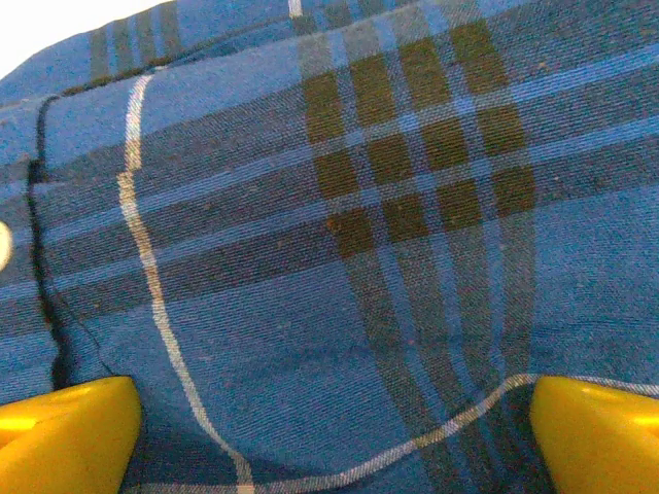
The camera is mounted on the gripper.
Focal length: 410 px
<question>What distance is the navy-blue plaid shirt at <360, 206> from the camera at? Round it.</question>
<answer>Approximately 9 centimeters.</answer>
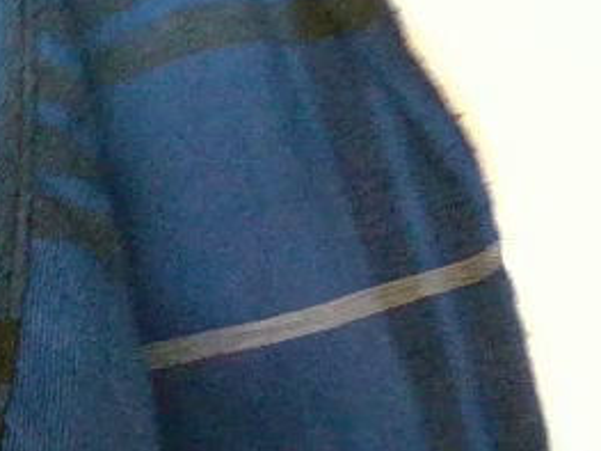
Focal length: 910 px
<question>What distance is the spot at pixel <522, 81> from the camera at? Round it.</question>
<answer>Approximately 13 centimeters.</answer>
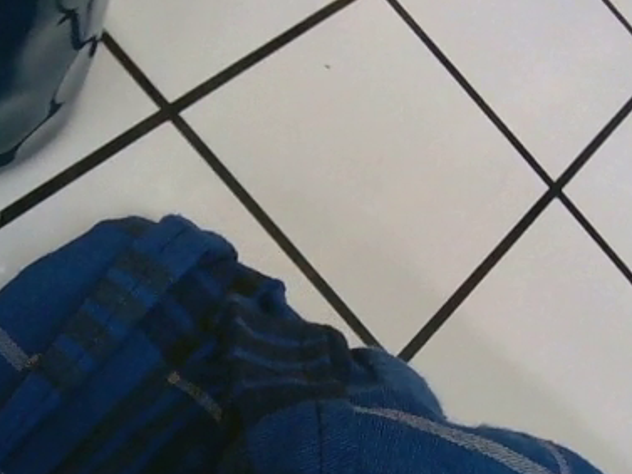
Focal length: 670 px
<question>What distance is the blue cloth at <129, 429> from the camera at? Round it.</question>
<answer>Approximately 14 centimeters.</answer>
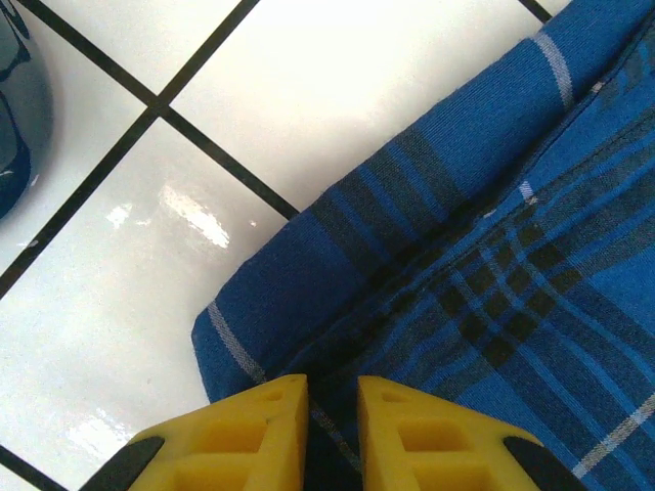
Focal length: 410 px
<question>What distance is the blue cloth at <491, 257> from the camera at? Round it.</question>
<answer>Approximately 11 centimeters.</answer>
